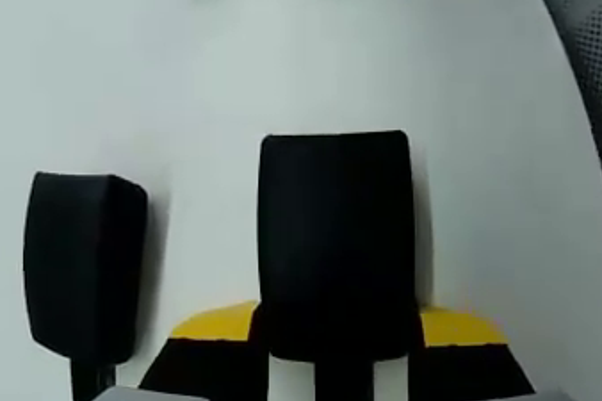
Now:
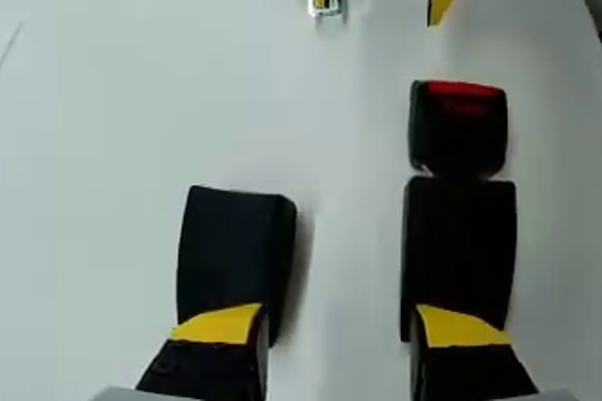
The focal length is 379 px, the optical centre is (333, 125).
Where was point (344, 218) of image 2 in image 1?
[204, 203]
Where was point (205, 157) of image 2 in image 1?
[74, 145]
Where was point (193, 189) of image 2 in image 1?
[38, 177]
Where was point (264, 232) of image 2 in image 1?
[99, 219]
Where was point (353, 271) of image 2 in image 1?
[214, 267]
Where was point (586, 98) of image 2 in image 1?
[512, 44]
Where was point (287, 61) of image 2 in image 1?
[158, 35]
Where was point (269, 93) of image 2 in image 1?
[137, 70]
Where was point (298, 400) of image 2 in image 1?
out of view
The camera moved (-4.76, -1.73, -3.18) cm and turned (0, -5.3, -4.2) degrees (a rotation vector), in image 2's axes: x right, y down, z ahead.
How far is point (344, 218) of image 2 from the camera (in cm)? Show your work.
Same point in image 1: (204, 203)
Lens distortion: too large to triangulate
Depth ≈ 18.5 cm
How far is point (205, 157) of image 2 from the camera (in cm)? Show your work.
Same point in image 1: (74, 145)
Lens distortion: too large to triangulate
Depth ≈ 20.9 cm
